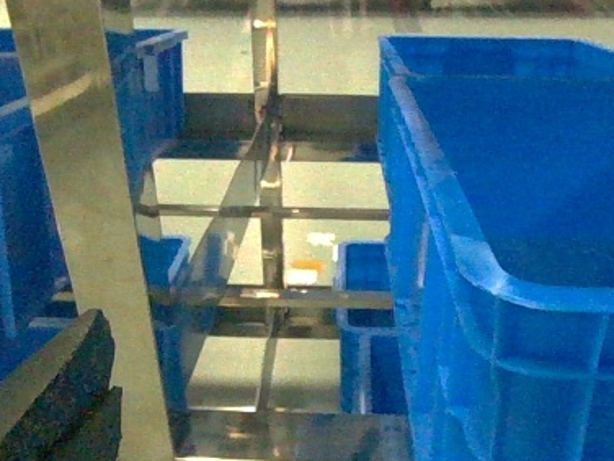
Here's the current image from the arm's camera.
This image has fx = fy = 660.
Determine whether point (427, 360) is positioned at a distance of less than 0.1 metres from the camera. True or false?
false
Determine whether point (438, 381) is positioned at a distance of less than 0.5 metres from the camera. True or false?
true
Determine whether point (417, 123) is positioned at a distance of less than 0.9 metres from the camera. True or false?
true
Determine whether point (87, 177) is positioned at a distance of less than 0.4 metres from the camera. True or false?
true
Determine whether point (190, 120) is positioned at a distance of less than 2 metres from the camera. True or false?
true
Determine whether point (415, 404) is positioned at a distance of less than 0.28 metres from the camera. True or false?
false
